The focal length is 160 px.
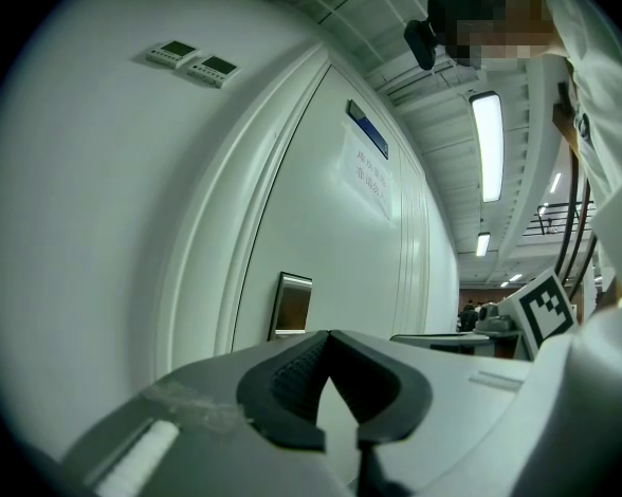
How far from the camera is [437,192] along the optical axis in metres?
1.499

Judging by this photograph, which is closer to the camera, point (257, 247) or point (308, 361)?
point (308, 361)

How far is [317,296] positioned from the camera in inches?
13.05

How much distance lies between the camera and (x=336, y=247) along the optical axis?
37.6 centimetres

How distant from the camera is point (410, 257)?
26.88 inches

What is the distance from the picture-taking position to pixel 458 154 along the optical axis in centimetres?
103.4

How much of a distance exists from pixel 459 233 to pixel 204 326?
345.6 centimetres

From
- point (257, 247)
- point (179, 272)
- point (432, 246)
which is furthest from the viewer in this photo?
point (432, 246)

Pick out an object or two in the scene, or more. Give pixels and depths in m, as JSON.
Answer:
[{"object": "plate", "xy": [292, 305], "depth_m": 0.283}]

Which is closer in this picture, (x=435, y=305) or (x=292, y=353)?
(x=292, y=353)

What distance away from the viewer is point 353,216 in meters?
0.425

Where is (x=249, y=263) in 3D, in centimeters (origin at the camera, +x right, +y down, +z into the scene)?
(-10.0, 2.5, 25.1)

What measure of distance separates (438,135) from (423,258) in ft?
3.748

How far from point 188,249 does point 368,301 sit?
44.9 cm

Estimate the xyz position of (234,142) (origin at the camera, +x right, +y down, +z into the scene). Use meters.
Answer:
(-0.123, -0.167, 0.214)

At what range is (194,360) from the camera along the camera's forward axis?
0.168m

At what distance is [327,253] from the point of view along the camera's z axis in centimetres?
35.6

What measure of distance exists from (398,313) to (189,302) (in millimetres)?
673
